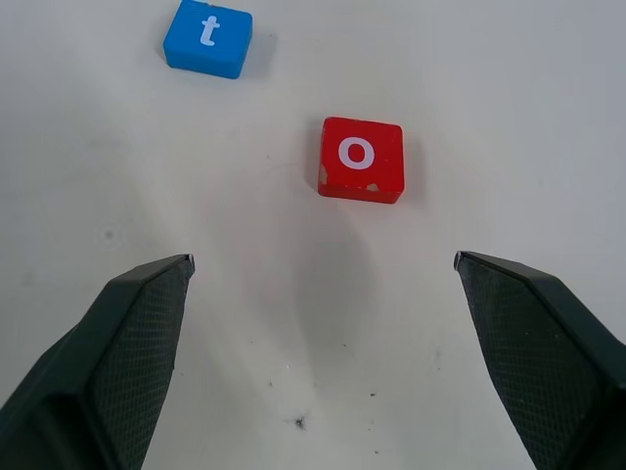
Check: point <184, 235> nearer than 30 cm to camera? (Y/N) Y
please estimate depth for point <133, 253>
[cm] 14.2
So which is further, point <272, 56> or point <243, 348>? point <272, 56>
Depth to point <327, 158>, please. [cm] 14.9
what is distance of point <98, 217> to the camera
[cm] 14.5
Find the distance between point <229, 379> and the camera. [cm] 13.0
